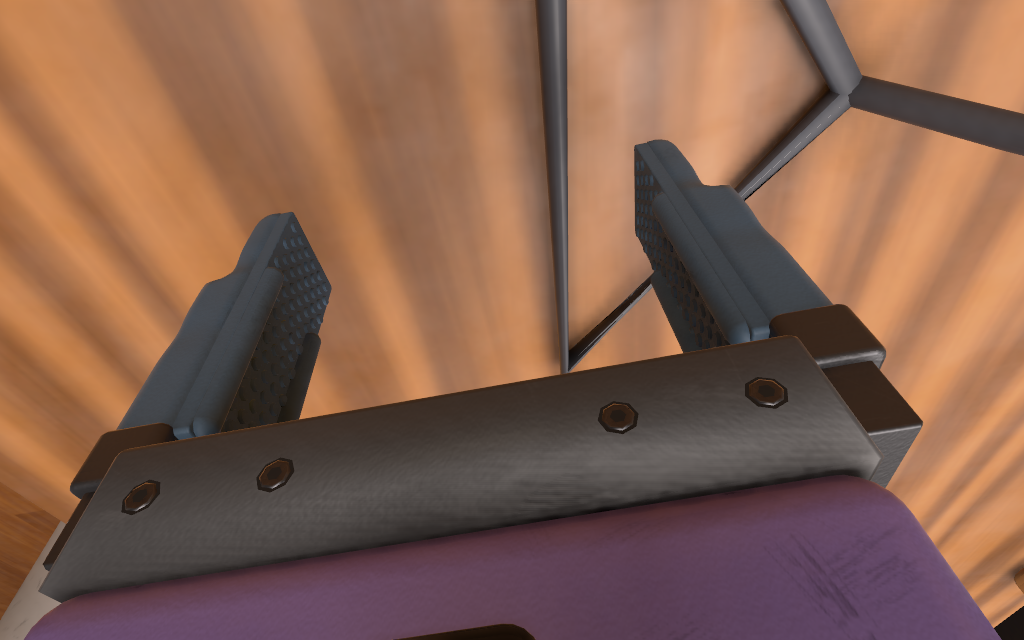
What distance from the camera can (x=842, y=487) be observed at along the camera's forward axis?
0.052 m

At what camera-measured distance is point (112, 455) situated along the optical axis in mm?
83

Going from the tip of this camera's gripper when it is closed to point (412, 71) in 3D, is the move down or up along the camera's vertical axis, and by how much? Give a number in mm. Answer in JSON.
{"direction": "up", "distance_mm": 51}

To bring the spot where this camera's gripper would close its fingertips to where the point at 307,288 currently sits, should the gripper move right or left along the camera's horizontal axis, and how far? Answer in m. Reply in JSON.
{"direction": "left", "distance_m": 0.045}

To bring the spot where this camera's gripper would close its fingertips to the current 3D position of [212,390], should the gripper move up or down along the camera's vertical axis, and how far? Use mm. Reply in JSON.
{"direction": "down", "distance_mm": 42}

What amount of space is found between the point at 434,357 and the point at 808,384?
205mm

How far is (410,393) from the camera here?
0.880ft

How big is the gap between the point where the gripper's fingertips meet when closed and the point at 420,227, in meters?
0.060

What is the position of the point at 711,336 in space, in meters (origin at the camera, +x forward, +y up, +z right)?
(0.103, -0.003, 0.040)

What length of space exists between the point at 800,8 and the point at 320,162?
0.528 feet

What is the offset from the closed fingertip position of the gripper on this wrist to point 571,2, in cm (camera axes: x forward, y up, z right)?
(0.7, 6.8, 3.0)

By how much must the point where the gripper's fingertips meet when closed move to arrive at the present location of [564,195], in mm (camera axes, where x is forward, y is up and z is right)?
(37, 16, 31)

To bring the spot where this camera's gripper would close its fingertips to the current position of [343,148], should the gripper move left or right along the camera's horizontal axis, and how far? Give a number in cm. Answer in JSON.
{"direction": "left", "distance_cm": 4.7}

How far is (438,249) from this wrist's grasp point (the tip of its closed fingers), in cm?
6.4

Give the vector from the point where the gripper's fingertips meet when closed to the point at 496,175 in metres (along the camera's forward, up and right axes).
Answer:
(0.042, 0.025, 0.006)

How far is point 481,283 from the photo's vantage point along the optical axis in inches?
8.84

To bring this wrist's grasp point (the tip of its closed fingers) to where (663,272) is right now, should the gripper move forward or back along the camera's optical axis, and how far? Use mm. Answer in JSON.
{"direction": "back", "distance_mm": 21}

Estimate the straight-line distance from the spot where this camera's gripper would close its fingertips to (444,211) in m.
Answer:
0.054

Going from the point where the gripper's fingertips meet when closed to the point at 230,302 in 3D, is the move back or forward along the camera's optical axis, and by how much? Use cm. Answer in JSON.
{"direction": "back", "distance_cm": 3.8}
